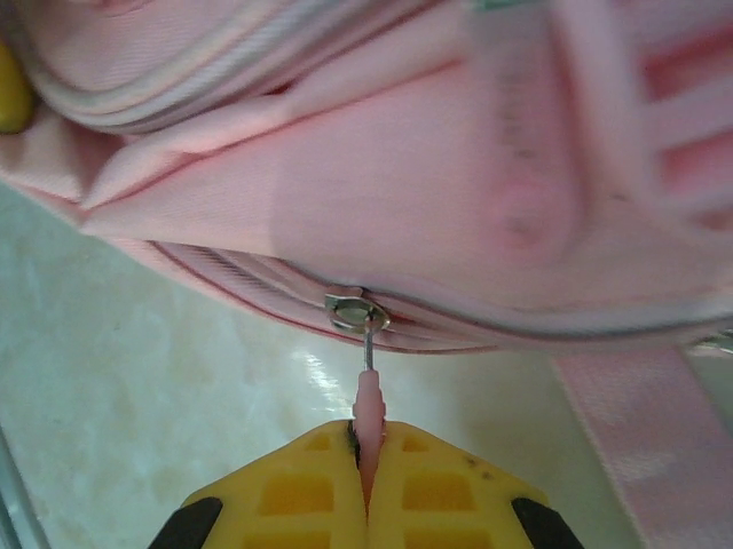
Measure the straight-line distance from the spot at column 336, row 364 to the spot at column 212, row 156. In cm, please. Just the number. 7.3
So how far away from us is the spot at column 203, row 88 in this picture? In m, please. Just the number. 0.089
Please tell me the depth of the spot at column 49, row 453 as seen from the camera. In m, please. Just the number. 0.188
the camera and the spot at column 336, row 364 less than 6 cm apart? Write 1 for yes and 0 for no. 0
